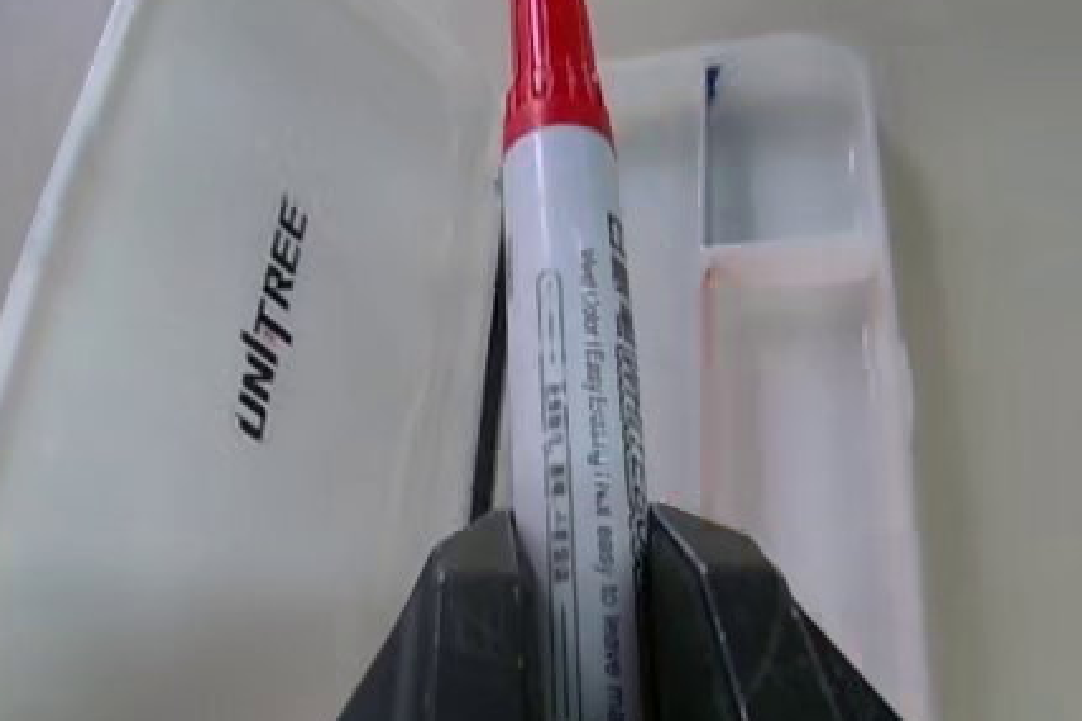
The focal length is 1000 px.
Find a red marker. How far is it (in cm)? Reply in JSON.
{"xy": [575, 357], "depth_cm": 9.7}
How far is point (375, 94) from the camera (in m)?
0.229
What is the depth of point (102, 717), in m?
0.147
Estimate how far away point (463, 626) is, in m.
0.076
